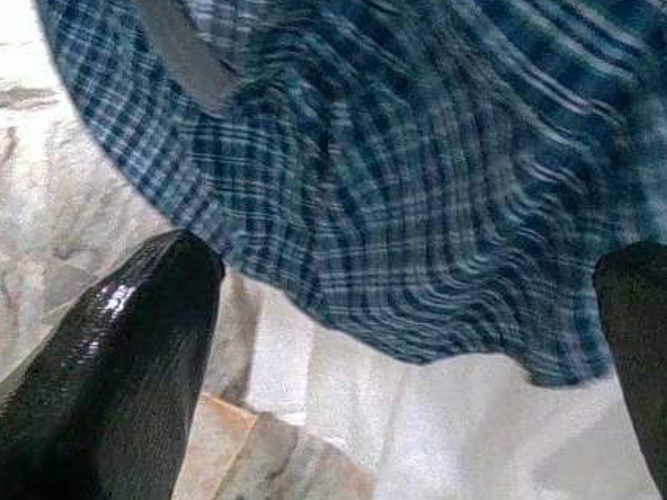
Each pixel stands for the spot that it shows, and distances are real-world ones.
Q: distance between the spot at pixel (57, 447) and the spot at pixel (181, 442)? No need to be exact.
approx 3 centimetres
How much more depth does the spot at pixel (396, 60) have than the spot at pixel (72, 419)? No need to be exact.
Around 19 centimetres, I think.
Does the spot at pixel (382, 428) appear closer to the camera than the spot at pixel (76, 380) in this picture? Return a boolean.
false
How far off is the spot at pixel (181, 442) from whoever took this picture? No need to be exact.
Its depth is about 9 centimetres.
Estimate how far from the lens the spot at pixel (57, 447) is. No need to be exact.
Looks like 6 centimetres.
